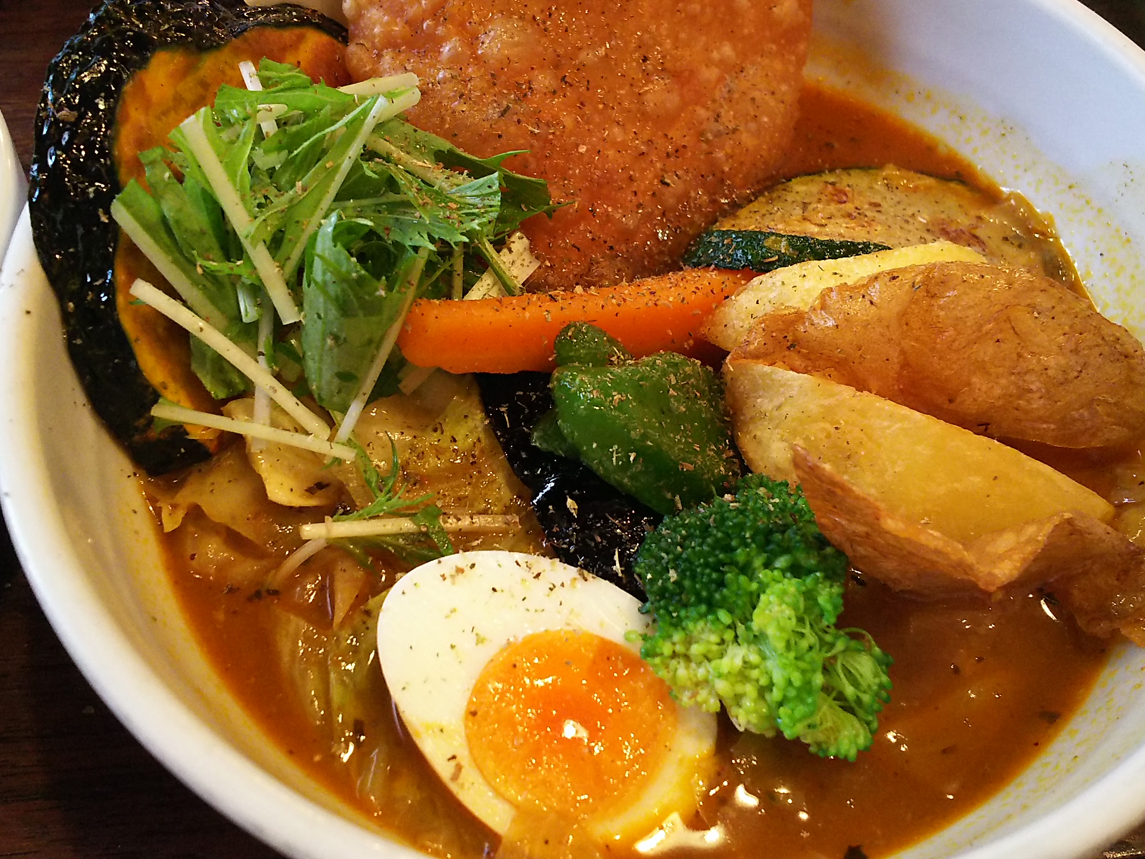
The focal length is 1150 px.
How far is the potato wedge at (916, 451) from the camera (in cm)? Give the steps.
Edges: (727, 392), (1107, 523)
Actual size ≈ 7.1 cm
Size in the image = √((1107 − 727)² + (523 − 392)²) = 402 px
Distance from the camera = focal length × actual size ÷ size in the image = 1150 × 7.1 ÷ 402 = 20.3 cm
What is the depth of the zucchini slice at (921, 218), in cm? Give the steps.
Edges: (717, 222), (1082, 288)
Actual size ≈ 7.5 cm
Size in the image = √((1082 − 717)² + (288 − 222)²) = 371 px
Distance from the camera = focal length × actual size ÷ size in the image = 1150 × 7.5 ÷ 371 = 23.2 cm
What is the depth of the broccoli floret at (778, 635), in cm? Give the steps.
Edges: (762, 475), (762, 734)
Actual size ≈ 4.0 cm
Size in the image = 734 − 475 = 259 px
Distance from the camera = focal length × actual size ÷ size in the image = 1150 × 4.0 ÷ 259 = 17.8 cm
